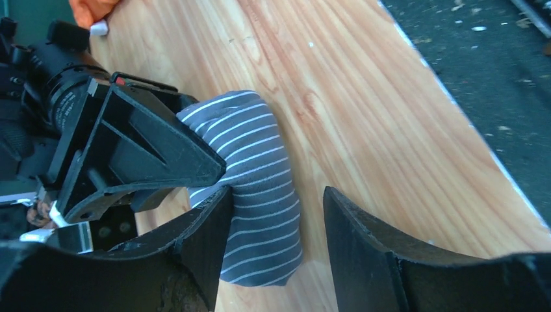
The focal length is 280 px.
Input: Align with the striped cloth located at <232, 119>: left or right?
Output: left
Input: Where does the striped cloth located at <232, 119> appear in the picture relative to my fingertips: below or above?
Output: above
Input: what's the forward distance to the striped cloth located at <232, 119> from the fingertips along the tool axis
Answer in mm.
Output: approx. 28 mm
